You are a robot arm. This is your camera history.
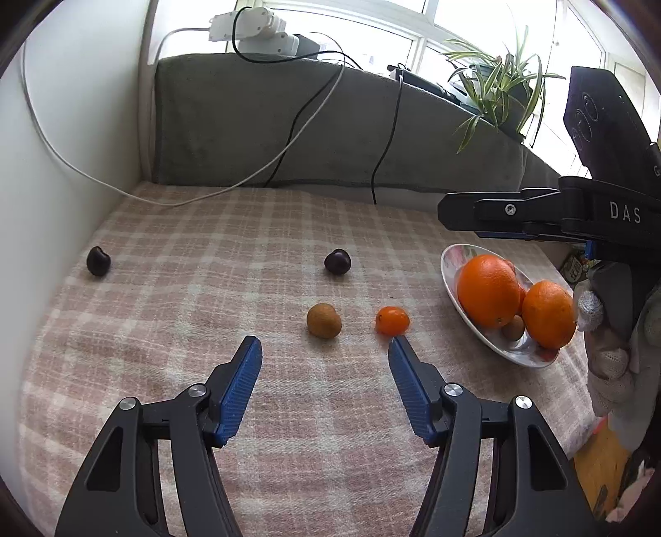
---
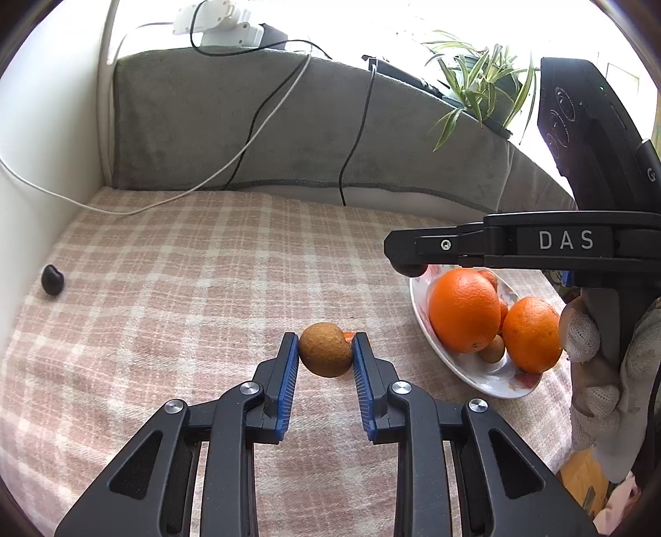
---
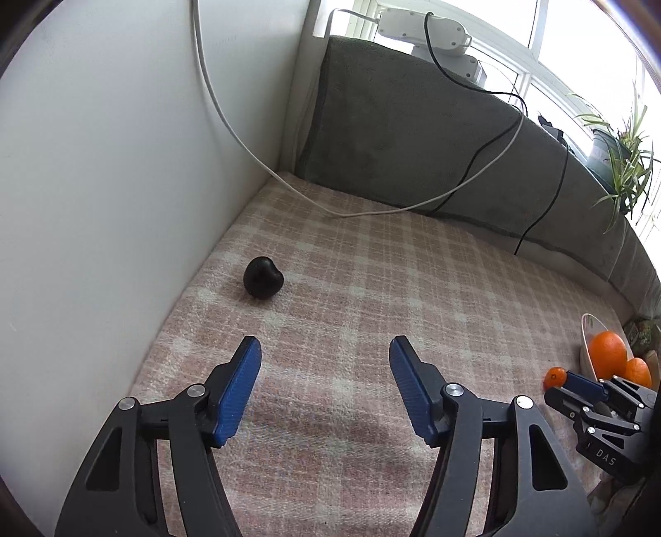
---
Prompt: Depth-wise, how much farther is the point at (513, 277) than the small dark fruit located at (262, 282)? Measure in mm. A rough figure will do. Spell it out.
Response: One hundred four millimetres.

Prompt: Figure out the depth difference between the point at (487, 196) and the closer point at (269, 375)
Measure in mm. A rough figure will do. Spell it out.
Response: One hundred fifty-eight millimetres.

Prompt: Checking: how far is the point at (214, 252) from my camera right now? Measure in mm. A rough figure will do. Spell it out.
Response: One hundred eighty-seven millimetres.

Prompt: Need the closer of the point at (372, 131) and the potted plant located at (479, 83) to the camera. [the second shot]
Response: The potted plant located at (479, 83).

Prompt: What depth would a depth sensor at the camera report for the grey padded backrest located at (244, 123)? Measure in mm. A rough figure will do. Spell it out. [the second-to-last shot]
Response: Two hundred sixty-two millimetres.

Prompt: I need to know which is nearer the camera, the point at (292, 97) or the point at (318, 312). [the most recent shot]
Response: The point at (318, 312).

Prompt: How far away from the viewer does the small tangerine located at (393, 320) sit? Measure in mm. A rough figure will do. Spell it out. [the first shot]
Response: One hundred ninety-one millimetres.

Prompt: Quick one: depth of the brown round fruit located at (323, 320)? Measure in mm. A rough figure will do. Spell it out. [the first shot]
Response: One hundred eighty millimetres.

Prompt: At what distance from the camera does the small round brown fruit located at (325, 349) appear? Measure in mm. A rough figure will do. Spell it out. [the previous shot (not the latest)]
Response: One hundred ten millimetres.

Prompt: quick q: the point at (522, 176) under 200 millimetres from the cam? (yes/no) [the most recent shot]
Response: No.

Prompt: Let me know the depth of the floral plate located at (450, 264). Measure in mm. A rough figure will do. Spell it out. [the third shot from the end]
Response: Two hundred fifty-one millimetres.

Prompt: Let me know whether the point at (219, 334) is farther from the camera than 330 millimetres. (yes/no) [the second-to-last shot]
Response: No.

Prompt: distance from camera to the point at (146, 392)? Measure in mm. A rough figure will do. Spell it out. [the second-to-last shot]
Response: One hundred twenty millimetres.

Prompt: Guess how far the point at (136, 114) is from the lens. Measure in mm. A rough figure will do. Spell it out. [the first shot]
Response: Two hundred thirty-five millimetres.

